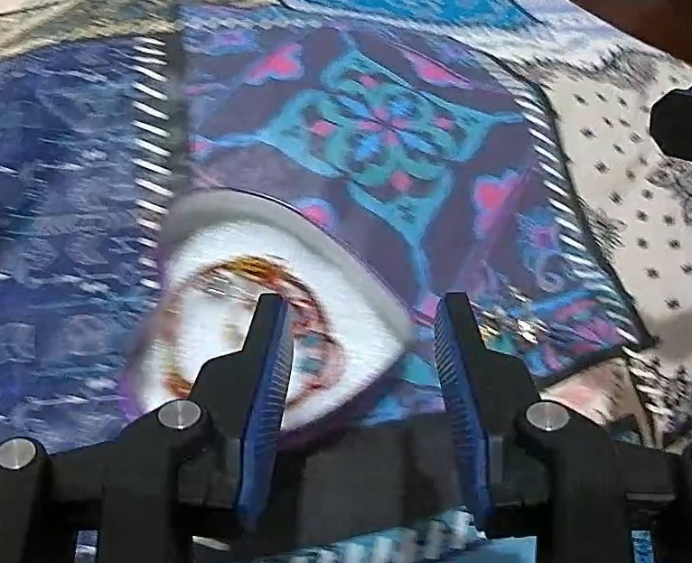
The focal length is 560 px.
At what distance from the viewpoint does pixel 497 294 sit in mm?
253

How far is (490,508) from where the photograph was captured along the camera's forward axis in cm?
7.0

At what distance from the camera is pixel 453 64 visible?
0.310m

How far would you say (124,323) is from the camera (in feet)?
0.672

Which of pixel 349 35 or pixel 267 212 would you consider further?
pixel 349 35

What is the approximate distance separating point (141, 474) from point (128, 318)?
5.74 inches

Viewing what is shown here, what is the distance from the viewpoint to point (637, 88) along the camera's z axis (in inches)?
13.13

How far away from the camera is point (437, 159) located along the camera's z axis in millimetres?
261

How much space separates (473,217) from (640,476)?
20.1 centimetres

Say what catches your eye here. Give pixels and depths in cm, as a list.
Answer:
- patchwork bedspread (22, 204): 21.1 cm
- heart-shaped jewelry box (348, 318): 20.3 cm

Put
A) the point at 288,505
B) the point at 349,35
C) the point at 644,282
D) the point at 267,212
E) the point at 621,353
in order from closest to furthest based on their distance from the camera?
1. the point at 288,505
2. the point at 267,212
3. the point at 621,353
4. the point at 644,282
5. the point at 349,35

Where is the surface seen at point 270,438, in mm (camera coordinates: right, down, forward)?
(-13, 27, 91)

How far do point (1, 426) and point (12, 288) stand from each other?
0.058m

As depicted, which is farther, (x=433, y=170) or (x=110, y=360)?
(x=433, y=170)

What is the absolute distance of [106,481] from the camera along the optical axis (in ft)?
0.233

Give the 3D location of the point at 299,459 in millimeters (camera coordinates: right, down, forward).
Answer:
(-17, 64, 192)

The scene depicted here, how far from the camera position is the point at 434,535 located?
183mm

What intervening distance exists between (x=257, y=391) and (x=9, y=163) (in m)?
0.194
